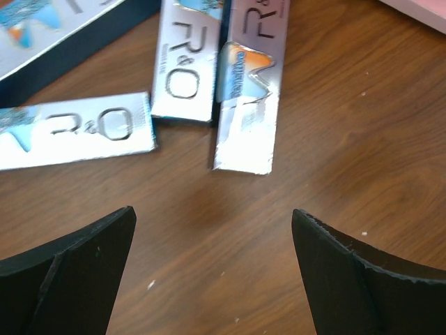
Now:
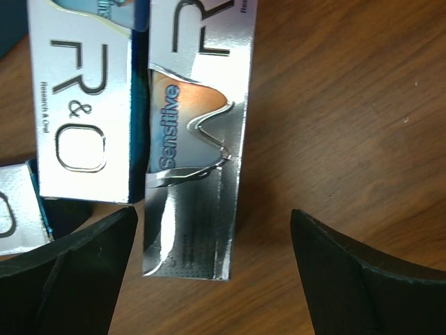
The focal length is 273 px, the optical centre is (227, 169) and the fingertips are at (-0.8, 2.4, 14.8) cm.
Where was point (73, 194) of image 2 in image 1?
[173, 113]
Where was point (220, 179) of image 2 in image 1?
[266, 105]
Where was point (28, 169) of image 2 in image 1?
[146, 96]
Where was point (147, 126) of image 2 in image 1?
[223, 74]
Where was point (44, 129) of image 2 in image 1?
[162, 70]
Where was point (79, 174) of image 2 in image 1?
[180, 99]
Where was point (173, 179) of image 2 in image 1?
[239, 103]
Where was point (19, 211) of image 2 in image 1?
[136, 123]
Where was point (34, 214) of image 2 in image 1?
[145, 126]
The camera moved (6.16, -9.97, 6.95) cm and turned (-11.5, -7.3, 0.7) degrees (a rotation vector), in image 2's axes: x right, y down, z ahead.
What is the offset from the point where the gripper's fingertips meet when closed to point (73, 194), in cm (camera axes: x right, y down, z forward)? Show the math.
Same point in image 1: (173, 113)
Lens distortion: small
Without the rotation = (173, 113) rotated by (11.5, 7.3, -0.7) degrees = (205, 55)
Parallax in y = 55 - 194 = -139 px
Pixels from centre = 55 - 169 = -114 px
Depth = (focal length · move down - pixels from centre · move ahead) / parallax = (273 · (-9.97) - (-114) · 6.95) / (-139) = (-2721.81 - (-792.3)) / (-139) = -1929.51 / (-139) = 13.9 cm
Right of the camera = (x - centre x) · depth / focal length = (73 - 227) · 13.9 / 273 = -7.8 cm
Down from the camera = (y - centre y) · depth / focal length = (194 - 169) · 13.9 / 273 = 1.3 cm
Offset = (right, down, depth) - fingertips = (-7.8, 1.3, 13.9) - (-0.8, 2.4, 14.8) = (-7.0, -1.1, -0.9) cm
Is that point where the fingertips would close? no
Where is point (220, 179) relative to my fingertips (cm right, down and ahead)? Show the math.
Same point in image 1: (266, 105)
Lens distortion: small
Without the rotation = (266, 105) rotated by (11.5, 7.3, -0.7) degrees = (305, 40)
Parallax in y = 40 - 179 = -139 px
Pixels from centre = 40 - 169 = -129 px
Depth = (focal length · move down - pixels from centre · move ahead) / parallax = (273 · (-9.97) - (-129) · 6.95) / (-139) = (-2721.81 - (-896.55)) / (-139) = -1825.26 / (-139) = 13.1 cm
Right of the camera = (x - centre x) · depth / focal length = (220 - 227) · 13.1 / 273 = -0.3 cm
Down from the camera = (y - centre y) · depth / focal length = (179 - 169) · 13.1 / 273 = 0.5 cm
Offset = (right, down, depth) - fingertips = (-0.3, 0.5, 13.1) - (-0.8, 2.4, 14.8) = (0.5, -1.9, -1.7) cm
Is that point where the fingertips would close? no
